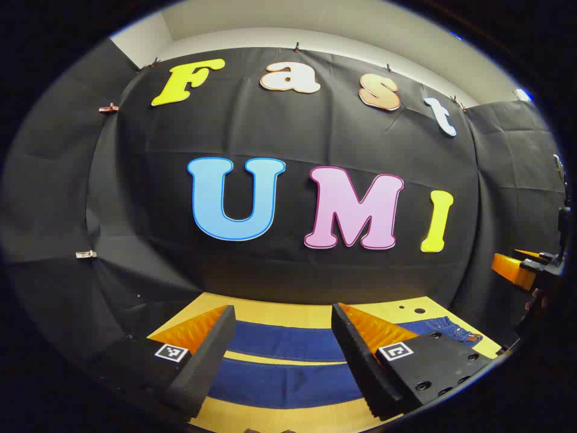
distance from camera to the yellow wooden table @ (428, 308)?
The yellow wooden table @ (428, 308) is at a depth of 60.6 centimetres.

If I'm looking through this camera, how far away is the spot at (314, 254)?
The camera is separated from the spot at (314, 254) by 63.6 centimetres.

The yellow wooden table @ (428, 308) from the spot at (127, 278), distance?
The actual distance between the yellow wooden table @ (428, 308) and the spot at (127, 278) is close to 128.8 centimetres.

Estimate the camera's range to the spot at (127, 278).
The depth of the spot at (127, 278) is 52.7 centimetres.

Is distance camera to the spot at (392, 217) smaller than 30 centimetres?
no

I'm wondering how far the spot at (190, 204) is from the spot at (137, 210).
As the crow flies, the spot at (137, 210) to the spot at (190, 204) is 26.7 centimetres.

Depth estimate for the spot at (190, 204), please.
The distance from the camera to the spot at (190, 204) comes out to 59.7 centimetres.

